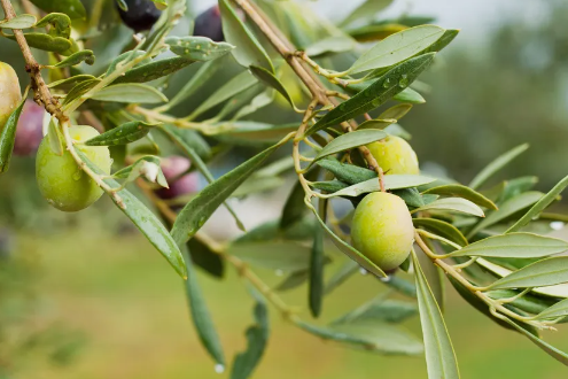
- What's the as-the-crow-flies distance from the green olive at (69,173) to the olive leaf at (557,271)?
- approx. 14.0 centimetres
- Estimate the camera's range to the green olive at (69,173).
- approx. 28.2 centimetres
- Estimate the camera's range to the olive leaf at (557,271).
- approx. 30.3 centimetres
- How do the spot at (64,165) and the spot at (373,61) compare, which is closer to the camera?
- the spot at (64,165)
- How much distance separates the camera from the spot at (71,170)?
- approx. 28.2 centimetres
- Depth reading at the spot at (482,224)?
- approx. 37.8 centimetres
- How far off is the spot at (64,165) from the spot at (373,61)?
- approx. 10.3 centimetres
